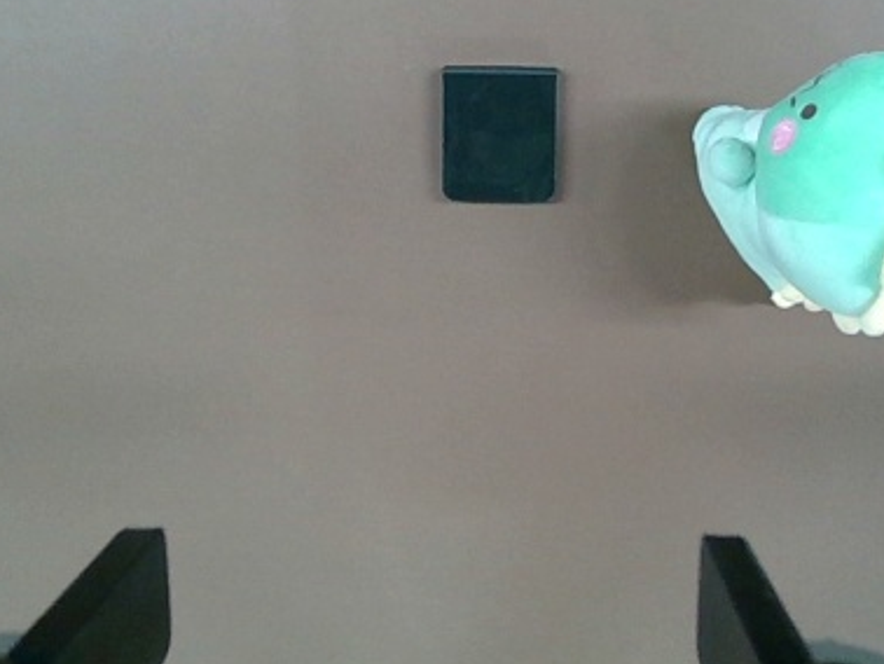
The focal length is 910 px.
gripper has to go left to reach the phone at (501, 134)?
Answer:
No
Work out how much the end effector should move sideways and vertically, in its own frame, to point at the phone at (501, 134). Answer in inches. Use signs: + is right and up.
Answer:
0.6, 2.8
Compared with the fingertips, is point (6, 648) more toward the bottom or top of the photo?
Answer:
Bottom
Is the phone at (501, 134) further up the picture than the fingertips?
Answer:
Yes
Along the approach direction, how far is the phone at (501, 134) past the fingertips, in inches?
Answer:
16.5
